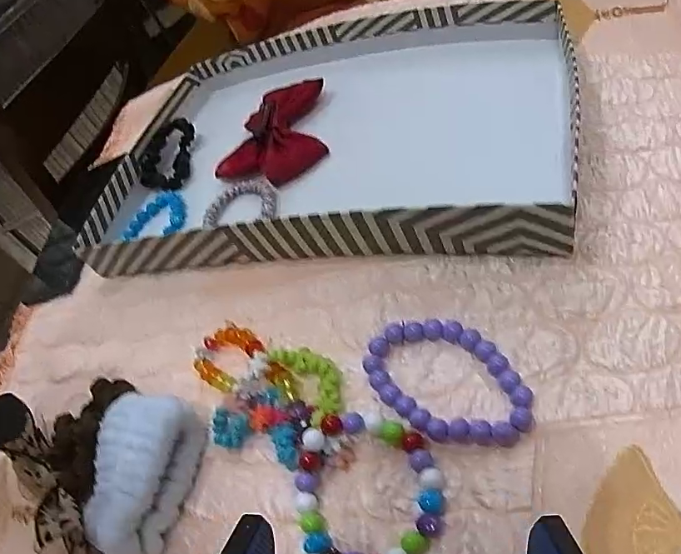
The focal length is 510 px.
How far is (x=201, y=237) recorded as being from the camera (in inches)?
11.26

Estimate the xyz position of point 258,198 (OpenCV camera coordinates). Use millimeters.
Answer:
(-54, -53, 335)

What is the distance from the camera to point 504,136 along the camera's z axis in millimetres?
291

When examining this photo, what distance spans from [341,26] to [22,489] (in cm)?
41.1

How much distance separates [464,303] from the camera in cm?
23.3

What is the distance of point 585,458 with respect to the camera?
17.1 cm

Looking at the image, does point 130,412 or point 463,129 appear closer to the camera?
point 130,412

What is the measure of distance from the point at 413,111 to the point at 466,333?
7.14 inches

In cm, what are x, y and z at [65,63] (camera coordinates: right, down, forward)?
(-34.9, -29.0, 55.1)

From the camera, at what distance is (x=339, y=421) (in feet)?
0.685

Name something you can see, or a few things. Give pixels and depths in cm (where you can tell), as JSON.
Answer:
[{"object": "striped tray", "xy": [339, 238], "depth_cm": 26.2}, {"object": "multicolour bead bracelet", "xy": [372, 492]}, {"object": "purple bead bracelet", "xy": [447, 380]}, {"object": "pale blue fluffy scrunchie", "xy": [143, 476], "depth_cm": 20.6}]

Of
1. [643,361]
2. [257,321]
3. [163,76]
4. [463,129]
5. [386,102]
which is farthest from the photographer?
[163,76]

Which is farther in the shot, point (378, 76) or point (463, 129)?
point (378, 76)

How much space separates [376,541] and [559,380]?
0.100m

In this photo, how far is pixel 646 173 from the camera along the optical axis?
24.3 cm

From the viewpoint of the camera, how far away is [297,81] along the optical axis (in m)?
0.420

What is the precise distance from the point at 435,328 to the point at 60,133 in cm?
55.5

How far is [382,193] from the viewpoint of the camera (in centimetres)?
29.6
